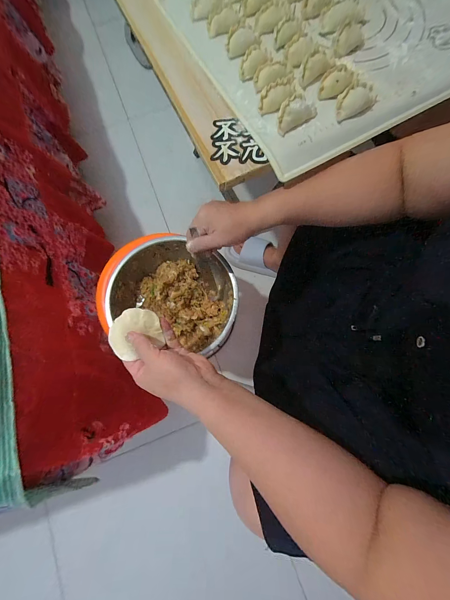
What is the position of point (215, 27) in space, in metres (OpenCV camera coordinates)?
(-0.014, -0.396, 0.326)

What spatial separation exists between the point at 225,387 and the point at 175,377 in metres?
0.056

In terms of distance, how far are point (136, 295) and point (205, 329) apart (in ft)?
0.518

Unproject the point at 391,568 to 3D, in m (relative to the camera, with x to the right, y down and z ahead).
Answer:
(0.128, 0.206, 0.187)

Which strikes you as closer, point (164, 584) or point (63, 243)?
point (63, 243)

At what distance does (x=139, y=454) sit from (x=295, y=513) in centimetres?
63.1

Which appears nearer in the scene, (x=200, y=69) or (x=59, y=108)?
(x=200, y=69)

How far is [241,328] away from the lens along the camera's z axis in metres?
0.796

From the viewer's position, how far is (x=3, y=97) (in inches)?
20.67

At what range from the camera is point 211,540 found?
0.955 metres

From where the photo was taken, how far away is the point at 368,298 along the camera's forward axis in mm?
394

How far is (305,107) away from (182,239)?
270 mm

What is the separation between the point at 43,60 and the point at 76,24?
749 millimetres

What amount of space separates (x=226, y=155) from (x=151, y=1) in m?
0.306

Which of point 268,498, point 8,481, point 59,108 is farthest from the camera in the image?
point 59,108

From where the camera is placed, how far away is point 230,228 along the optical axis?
12.28 inches

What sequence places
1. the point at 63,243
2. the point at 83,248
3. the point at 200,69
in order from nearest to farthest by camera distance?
the point at 200,69
the point at 63,243
the point at 83,248

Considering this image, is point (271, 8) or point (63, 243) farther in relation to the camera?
point (63, 243)

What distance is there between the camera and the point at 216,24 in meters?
0.324

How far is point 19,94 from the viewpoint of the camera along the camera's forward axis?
0.579 meters

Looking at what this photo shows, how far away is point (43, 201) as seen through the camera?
1.757 feet

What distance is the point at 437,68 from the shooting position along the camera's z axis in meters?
0.314

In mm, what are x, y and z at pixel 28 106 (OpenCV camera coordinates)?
(-512, -507, 597)
